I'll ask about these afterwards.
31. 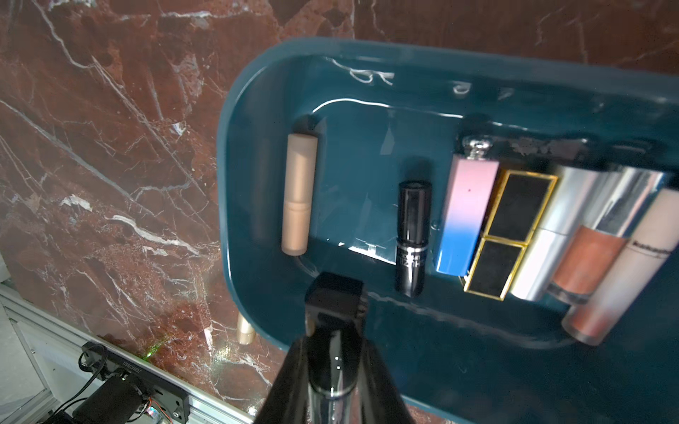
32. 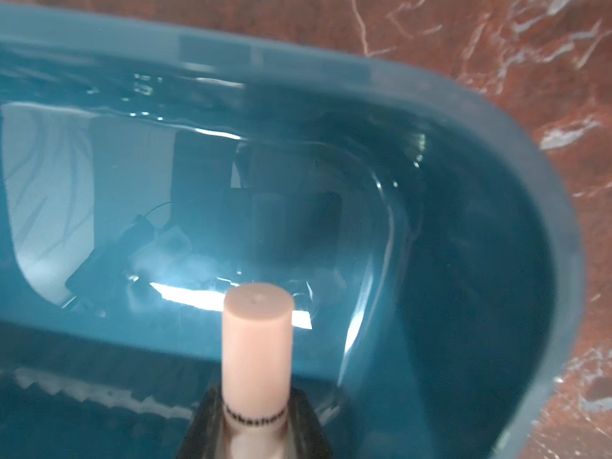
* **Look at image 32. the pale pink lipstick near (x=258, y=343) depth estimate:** 68 mm
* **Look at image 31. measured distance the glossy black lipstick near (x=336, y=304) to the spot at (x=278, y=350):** 234 mm
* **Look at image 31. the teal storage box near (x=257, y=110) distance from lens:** 123 mm
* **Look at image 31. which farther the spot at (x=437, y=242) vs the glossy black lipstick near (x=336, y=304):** the spot at (x=437, y=242)
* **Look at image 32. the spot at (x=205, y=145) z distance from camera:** 109 mm
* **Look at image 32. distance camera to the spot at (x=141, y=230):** 118 mm
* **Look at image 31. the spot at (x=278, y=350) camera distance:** 265 mm
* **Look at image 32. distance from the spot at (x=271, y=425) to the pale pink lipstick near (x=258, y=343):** 22 mm
